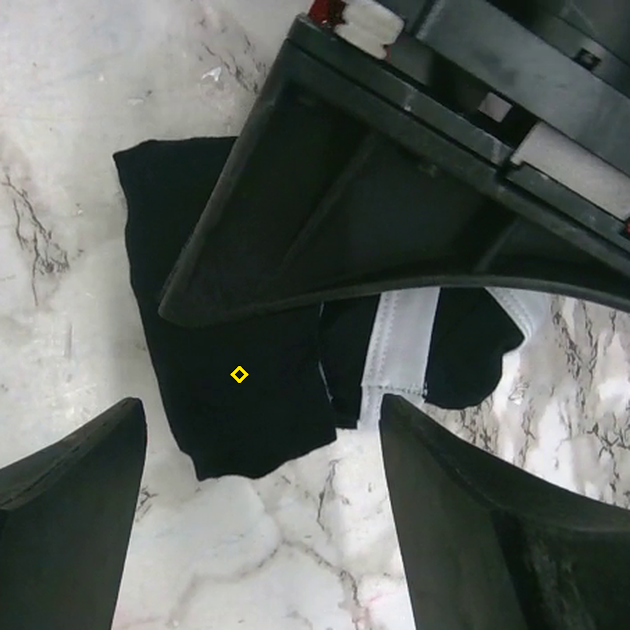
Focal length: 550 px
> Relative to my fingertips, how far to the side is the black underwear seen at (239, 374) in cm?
left by 0.8 cm
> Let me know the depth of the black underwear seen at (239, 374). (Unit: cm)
roughly 17.8 cm
